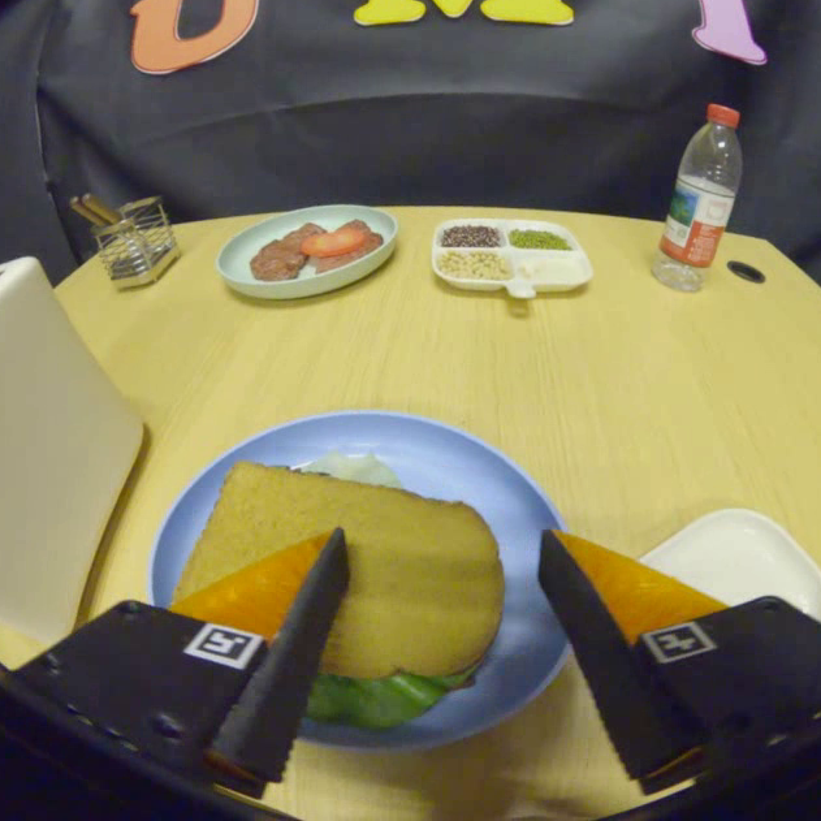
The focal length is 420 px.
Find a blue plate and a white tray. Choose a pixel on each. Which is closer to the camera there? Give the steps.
Blue plate: pixel (450, 467), depth: about 21.2 cm
White tray: pixel (549, 269), depth: about 40.0 cm
Depths: 21.2 < 40.0
Answer: blue plate
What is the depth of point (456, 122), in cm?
57.7
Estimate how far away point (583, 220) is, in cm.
55.2
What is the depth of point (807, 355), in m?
0.313
